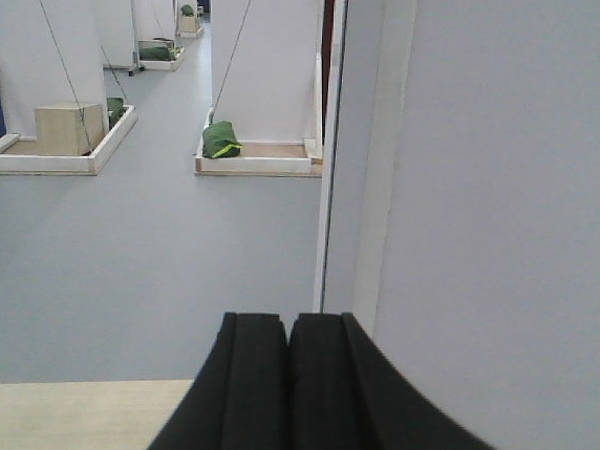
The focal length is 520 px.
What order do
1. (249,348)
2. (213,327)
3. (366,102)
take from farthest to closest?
(213,327), (366,102), (249,348)

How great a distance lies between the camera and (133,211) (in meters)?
2.27

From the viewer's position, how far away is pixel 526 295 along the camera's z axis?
595mm

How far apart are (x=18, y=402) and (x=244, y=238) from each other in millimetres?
1013

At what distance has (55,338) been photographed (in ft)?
4.88

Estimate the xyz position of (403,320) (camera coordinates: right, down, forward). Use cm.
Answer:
(11.5, 10.7, 59.0)

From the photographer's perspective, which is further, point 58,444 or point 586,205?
point 58,444

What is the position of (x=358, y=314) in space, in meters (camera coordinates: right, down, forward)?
(0.064, 0.098, 0.578)

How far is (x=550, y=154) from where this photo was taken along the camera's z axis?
526 millimetres

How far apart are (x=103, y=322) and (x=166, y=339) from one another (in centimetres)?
21.4

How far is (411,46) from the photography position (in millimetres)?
467

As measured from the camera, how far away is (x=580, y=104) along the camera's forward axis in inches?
19.95

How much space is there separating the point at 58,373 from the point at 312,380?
146.0 centimetres

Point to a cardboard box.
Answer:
(71, 128)

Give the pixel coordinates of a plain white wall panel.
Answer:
(498, 167)

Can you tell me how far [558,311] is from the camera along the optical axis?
0.61m

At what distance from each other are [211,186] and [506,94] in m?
2.16

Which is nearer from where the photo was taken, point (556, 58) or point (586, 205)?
point (556, 58)

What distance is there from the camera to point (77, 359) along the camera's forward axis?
4.636ft
